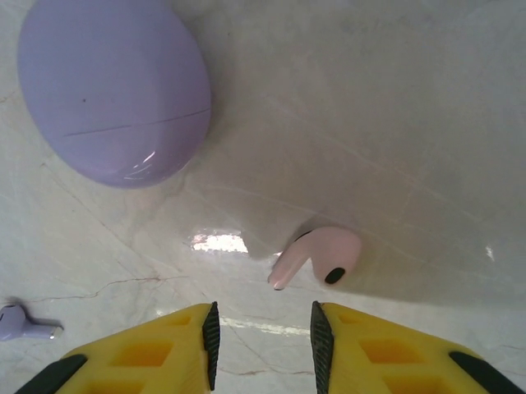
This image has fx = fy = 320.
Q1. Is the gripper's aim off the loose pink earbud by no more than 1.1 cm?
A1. no

